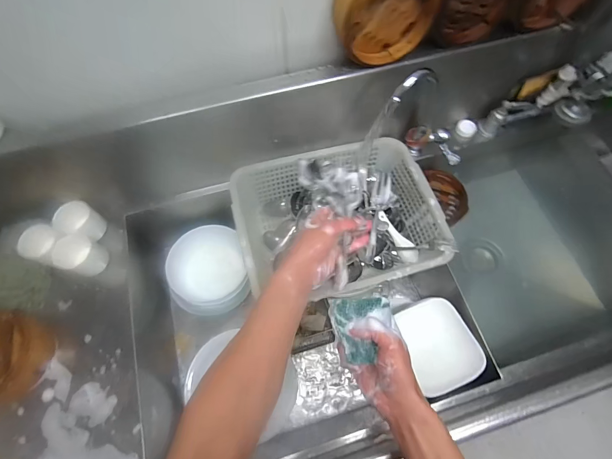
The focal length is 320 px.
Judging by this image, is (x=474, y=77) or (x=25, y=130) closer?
(x=25, y=130)

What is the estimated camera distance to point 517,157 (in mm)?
939

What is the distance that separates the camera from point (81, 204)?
615mm

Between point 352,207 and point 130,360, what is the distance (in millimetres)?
465

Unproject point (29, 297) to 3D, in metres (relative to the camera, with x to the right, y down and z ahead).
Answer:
(-0.524, 0.129, 0.604)

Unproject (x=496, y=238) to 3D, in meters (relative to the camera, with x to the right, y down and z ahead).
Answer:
(0.527, 0.024, 0.883)

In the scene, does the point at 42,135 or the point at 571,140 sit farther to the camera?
the point at 571,140

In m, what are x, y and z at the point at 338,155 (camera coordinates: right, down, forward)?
(0.063, -0.143, 0.621)

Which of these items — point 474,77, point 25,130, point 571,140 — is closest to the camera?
point 25,130

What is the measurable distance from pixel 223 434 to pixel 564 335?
0.754 metres

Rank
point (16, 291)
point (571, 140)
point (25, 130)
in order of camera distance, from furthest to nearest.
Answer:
point (571, 140)
point (16, 291)
point (25, 130)

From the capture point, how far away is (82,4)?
0.547 metres

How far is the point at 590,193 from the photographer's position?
2.623ft

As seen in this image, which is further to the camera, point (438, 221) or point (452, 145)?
point (452, 145)

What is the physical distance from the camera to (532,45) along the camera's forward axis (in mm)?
659

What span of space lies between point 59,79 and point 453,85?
77.8 cm

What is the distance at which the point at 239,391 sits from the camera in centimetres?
33.7

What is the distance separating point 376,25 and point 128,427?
757mm

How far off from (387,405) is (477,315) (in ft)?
1.908

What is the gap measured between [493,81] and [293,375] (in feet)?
2.634

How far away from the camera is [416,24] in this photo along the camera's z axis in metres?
0.506

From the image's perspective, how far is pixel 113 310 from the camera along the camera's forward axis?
58.8 cm

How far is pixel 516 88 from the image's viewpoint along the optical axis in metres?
0.714
